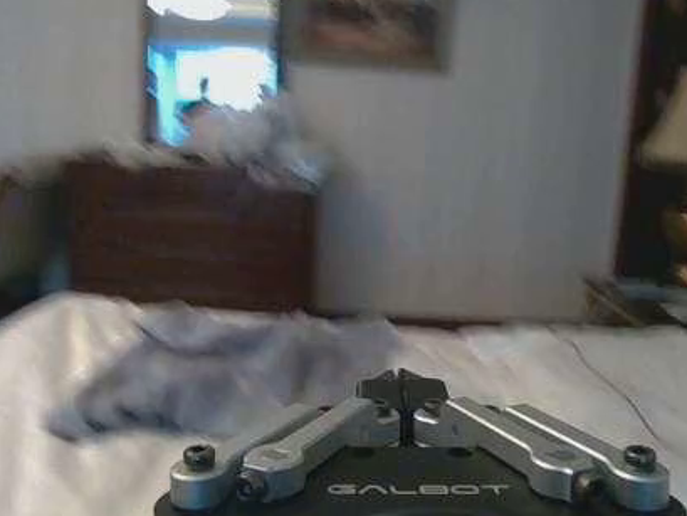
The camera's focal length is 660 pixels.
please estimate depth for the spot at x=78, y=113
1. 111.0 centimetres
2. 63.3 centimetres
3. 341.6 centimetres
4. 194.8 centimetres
3
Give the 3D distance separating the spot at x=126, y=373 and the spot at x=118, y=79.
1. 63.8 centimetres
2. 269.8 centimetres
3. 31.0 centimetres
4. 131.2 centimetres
2
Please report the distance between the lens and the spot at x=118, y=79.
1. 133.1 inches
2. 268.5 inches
1
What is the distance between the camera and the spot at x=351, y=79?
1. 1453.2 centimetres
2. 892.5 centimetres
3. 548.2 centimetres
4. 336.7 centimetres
4
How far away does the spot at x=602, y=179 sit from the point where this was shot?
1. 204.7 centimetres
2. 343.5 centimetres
2
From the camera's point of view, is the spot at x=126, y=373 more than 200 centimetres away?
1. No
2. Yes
1
